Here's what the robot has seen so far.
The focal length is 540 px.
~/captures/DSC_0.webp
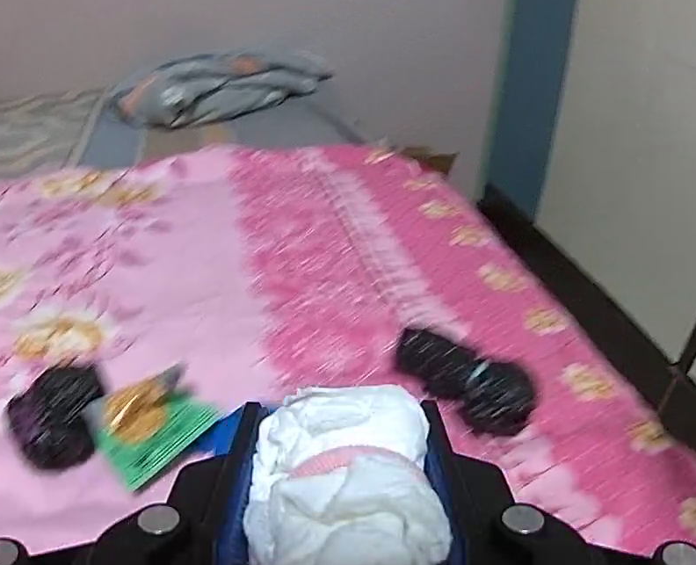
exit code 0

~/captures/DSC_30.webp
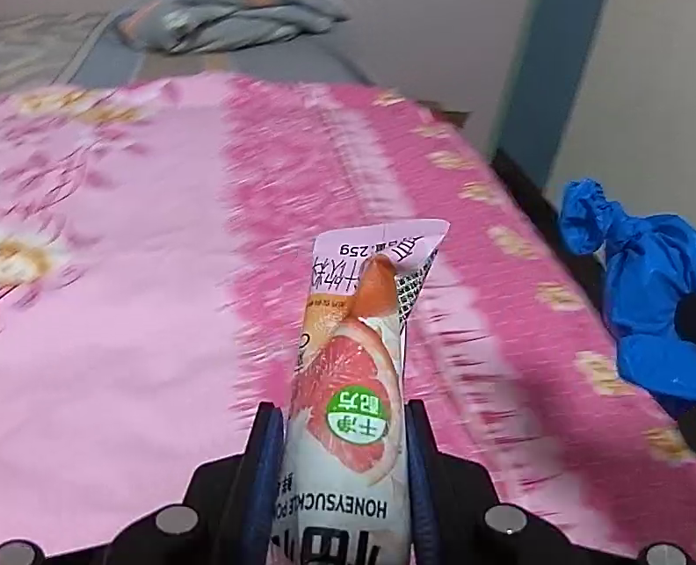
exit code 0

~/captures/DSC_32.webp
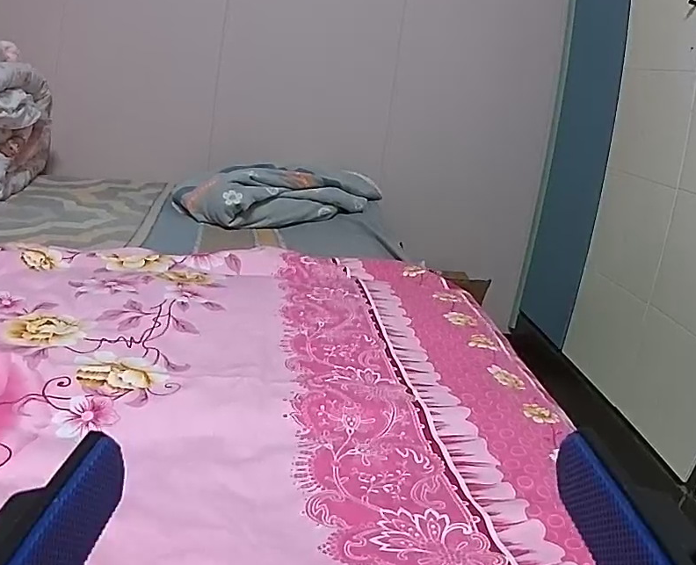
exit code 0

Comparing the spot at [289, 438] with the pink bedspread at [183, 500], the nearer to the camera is the pink bedspread at [183, 500].
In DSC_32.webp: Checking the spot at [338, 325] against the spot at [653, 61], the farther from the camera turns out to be the spot at [653, 61].
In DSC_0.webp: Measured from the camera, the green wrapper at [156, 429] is 12.6 inches away.
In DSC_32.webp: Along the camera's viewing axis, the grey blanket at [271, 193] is 53.3 inches out.
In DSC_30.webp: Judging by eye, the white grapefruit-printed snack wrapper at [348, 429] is 4.1 inches from the camera.
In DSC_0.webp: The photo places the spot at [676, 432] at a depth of 42.4 inches.
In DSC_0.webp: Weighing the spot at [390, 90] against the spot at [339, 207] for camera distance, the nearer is the spot at [339, 207].
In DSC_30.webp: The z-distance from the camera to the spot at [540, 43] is 61.6 inches.
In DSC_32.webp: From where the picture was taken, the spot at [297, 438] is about 18.4 inches away.
